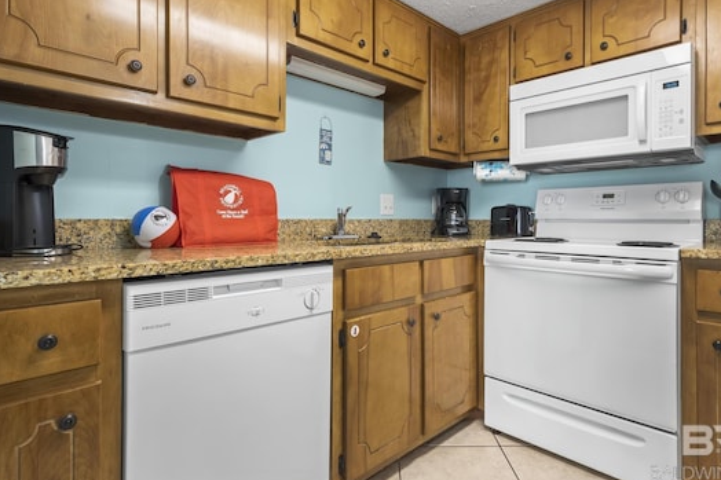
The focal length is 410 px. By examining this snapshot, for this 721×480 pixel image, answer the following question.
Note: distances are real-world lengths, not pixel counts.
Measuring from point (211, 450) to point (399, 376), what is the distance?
0.77 metres

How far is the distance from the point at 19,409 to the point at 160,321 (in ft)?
0.98

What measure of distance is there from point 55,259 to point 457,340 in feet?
5.22

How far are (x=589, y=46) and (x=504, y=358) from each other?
1584mm

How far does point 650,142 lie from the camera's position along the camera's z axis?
169 cm

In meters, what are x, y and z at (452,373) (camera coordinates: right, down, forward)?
(0.44, 0.63, 1.95)

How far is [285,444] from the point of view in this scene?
1334 millimetres

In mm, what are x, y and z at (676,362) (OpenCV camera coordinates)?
(1172, 452, 1484)

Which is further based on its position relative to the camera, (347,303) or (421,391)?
(421,391)

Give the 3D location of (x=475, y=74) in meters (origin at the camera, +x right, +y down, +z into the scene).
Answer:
(0.70, -1.00, 2.41)

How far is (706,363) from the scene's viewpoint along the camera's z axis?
145 centimetres

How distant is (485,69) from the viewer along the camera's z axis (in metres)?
2.36

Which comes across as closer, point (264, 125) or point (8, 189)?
point (8, 189)

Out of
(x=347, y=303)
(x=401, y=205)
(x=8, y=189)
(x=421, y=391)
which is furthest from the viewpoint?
(x=401, y=205)

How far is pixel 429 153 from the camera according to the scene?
7.56ft

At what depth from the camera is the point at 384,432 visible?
1.63 metres

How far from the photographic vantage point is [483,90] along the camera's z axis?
93.4 inches

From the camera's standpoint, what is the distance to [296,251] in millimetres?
1374

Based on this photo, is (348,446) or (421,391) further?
(421,391)

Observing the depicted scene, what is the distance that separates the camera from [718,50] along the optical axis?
1.59 meters

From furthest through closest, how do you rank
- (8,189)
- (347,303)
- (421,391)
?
(421,391) > (347,303) > (8,189)

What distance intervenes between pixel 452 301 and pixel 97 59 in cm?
163

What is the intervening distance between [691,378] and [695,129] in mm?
1010
